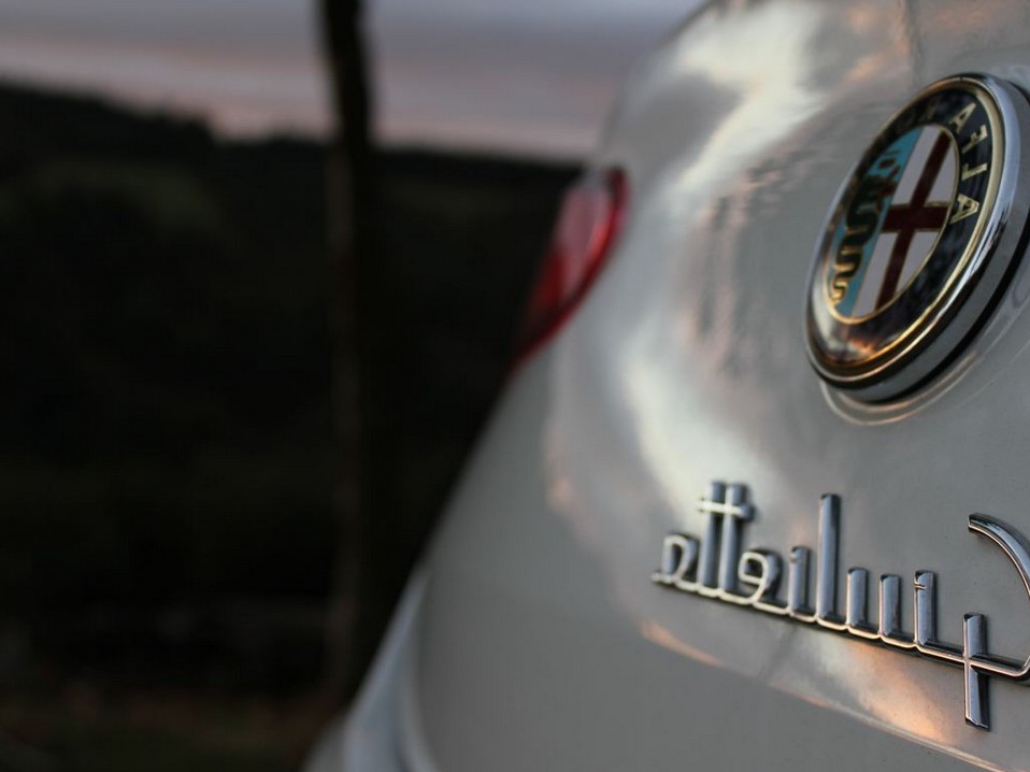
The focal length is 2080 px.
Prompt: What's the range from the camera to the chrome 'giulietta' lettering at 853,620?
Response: Around 0.447 m.

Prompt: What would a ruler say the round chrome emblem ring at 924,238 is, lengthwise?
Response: Around 0.076 m.

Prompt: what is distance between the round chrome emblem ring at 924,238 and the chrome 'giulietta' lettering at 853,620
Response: Around 0.084 m.

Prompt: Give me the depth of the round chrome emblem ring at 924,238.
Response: Around 0.450 m.

